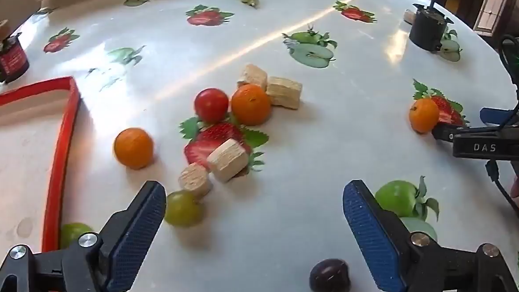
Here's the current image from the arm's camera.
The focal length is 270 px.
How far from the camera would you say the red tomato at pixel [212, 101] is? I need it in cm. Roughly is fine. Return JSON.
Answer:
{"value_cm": 25}
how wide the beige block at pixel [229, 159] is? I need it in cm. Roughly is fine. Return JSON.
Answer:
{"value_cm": 3}
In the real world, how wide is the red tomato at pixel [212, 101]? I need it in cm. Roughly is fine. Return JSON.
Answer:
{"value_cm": 3}
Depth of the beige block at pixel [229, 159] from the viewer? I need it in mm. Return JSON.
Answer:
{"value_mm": 213}
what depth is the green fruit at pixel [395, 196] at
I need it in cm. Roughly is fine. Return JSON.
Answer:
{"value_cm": 20}
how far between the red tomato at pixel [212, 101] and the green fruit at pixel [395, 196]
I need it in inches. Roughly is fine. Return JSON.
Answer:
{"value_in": 7}
